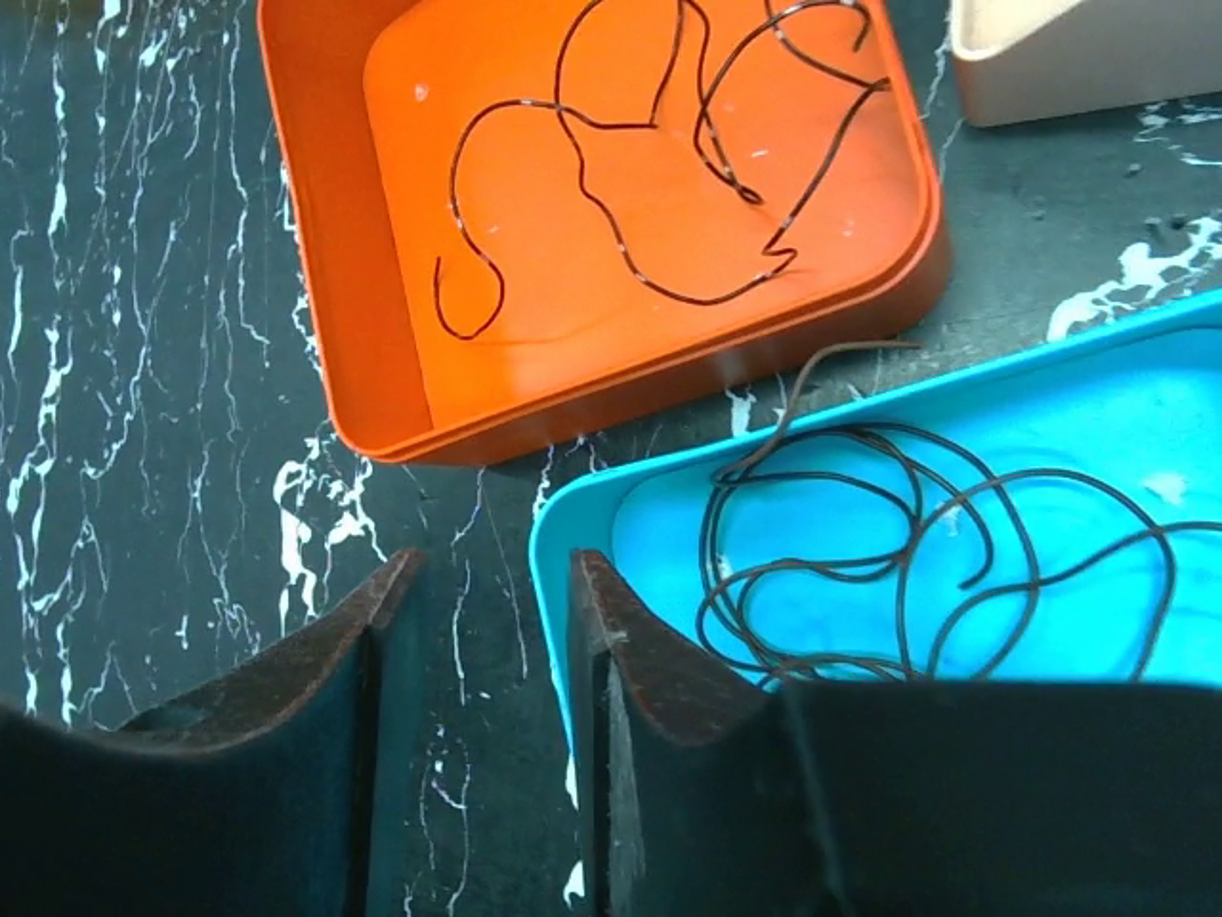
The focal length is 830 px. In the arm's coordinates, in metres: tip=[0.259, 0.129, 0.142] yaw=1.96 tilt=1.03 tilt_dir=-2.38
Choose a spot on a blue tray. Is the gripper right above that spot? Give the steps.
Blue tray: pixel (1184, 402)
Where the gripper would land: (718, 540)
Error right in the picture ≈ 0.119 m
Error up in the picture ≈ 0.034 m
Picture right, in the arm's axes = (cos(yaw), sin(yaw)) = (cos(1.96), sin(1.96)) = (-0.379, 0.925)
Picture up, in the arm's axes = (-sin(yaw), cos(yaw)) = (-0.925, -0.379)
Move = error right × picture right + error up × picture up = 0.119 × (-0.379, 0.925) + 0.034 × (-0.925, -0.379) = (-0.077, 0.097) m
Target = tip + move = (0.259, 0.129) + (-0.077, 0.097) = (0.182, 0.226) m
Distance to move = √((-0.077)² + 0.097²) = 0.124 m
Lined up (within 0.02 m)? 0.124 ≥ 0.02, so no
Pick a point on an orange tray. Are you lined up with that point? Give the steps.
Orange tray: pixel (340, 75)
Where the gripper would land: (718, 540)
Error right in the picture ≈ -0.141 m
Error up in the picture ≈ 0.180 m
Picture right, in the arm's axes = (cos(yaw), sin(yaw)) = (cos(1.96), sin(1.96)) = (-0.379, 0.925)
Picture up, in the arm's axes = (-sin(yaw), cos(yaw)) = (-0.925, -0.379)
Move = error right × picture right + error up × picture up = -0.141 × (-0.379, 0.925) + 0.180 × (-0.925, -0.379) = (-0.113, -0.199) m
Target = tip + move = (0.259, 0.129) + (-0.113, -0.199) = (0.146, -0.070) m
Distance to move = √((-0.113)² + (-0.199)²) = 0.229 m
Lined up (within 0.02 m)? 0.229 ≥ 0.02, so no
